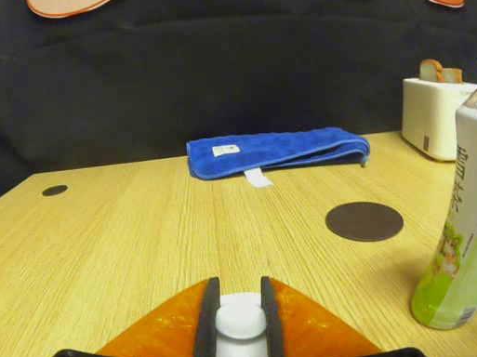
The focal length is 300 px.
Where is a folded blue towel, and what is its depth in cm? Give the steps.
Location: (278, 151)
Endpoints: (188, 160), (367, 142)
Span in the image = sqrt((367 - 188)**2 + (160 - 142)**2) = 180 px
Physical span ~ 34.5 cm
Depth = focal length * physical span / span in the image = 300 * 34.5 / 180 = 57.5 cm
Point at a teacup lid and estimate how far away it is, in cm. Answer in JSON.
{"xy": [242, 323], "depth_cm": 10.7}
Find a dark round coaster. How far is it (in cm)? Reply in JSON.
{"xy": [364, 221], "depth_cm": 33.2}
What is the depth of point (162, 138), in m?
0.62
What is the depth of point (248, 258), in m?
0.29
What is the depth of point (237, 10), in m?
0.51
